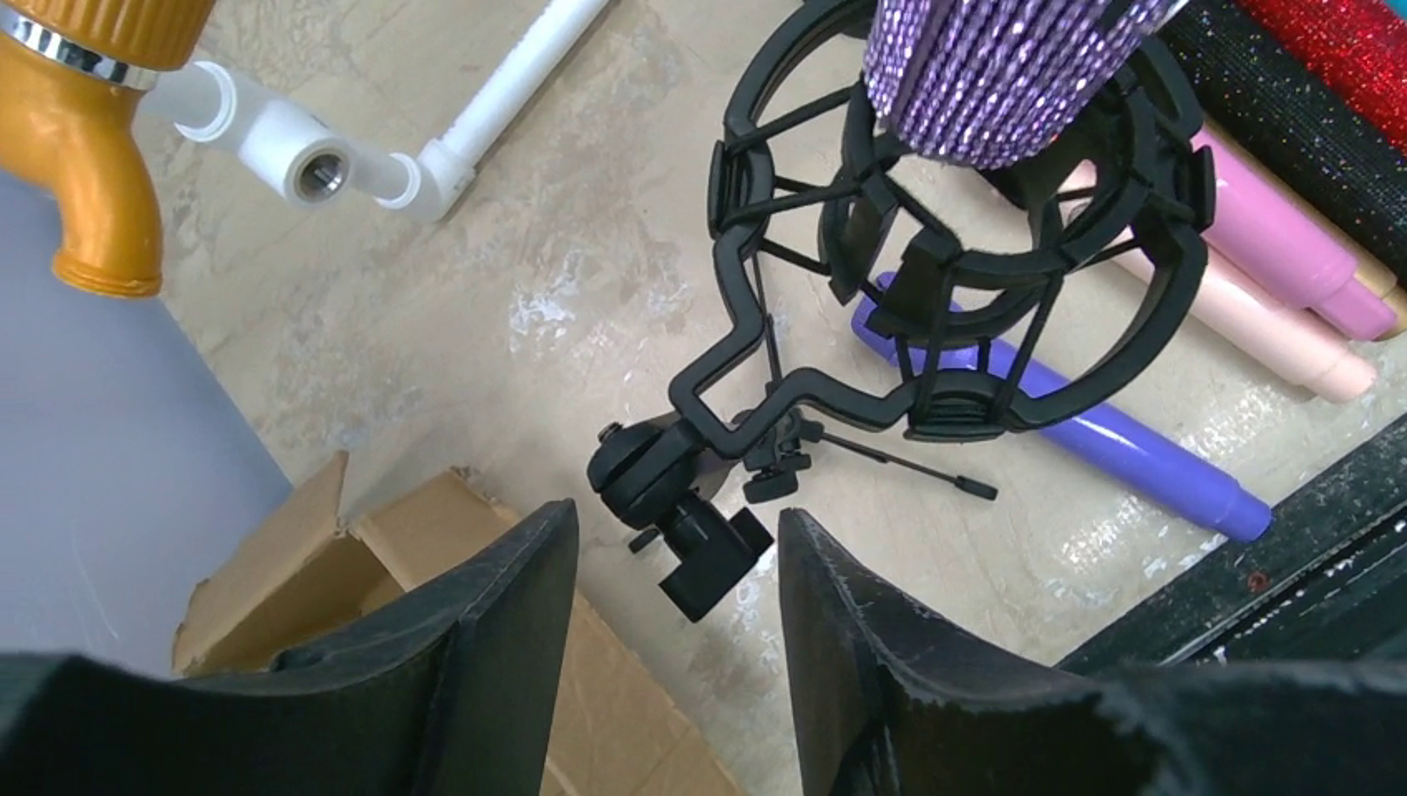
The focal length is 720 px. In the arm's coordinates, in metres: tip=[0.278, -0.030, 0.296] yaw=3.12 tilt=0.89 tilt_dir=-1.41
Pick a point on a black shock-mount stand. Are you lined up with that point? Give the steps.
Black shock-mount stand: at (661, 465)
Spot straight below the gripper: (677, 519)
Gap right in the image ~ 0.003 m
Gap up in the image ~ 0.012 m
Image right, in the arm's axes = (cos(yaw), sin(yaw)) = (cos(3.12), sin(3.12)) = (-1.000, 0.022)
Image up, in the arm's axes = (-sin(yaw), cos(yaw)) = (-0.022, -1.000)
Move = gap right * image right + gap up * image up = 0.003 * (-1.000, 0.022) + 0.012 * (-0.022, -1.000) = (-0.003, -0.012) m
Target = tip + move = (0.278, -0.030) + (-0.003, -0.012) = (0.275, -0.042) m
Length of the move = sqrt((-0.003)**2 + (-0.012)**2) = 0.012 m
Lined up (within 0.02 m)? 0.012 < 0.02, so yes
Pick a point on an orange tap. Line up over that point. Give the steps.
Orange tap: at (70, 92)
Spot straight below the gripper: (677, 519)
Gap right in the image ~ -0.137 m
Gap up in the image ~ 0.093 m
Image right, in the arm's axes = (cos(yaw), sin(yaw)) = (cos(3.12), sin(3.12)) = (-1.000, 0.022)
Image up, in the arm's axes = (-sin(yaw), cos(yaw)) = (-0.022, -1.000)
Move = gap right * image right + gap up * image up = -0.137 * (-1.000, 0.022) + 0.093 * (-0.022, -1.000) = (0.135, -0.096) m
Target = tip + move = (0.278, -0.030) + (0.135, -0.096) = (0.413, -0.126) m
Length of the move = sqrt(0.135**2 + (-0.096)**2) = 0.166 m
Lined up to begin with (within 0.02 m)? 0.166 >= 0.02, so no
